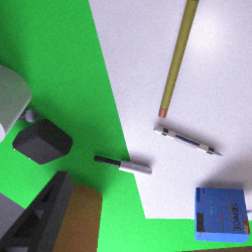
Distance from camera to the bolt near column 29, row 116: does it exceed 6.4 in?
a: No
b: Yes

b

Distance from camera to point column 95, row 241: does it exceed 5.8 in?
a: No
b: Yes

b

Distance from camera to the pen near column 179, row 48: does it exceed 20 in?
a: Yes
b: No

b

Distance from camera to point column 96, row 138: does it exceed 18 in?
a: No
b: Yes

a

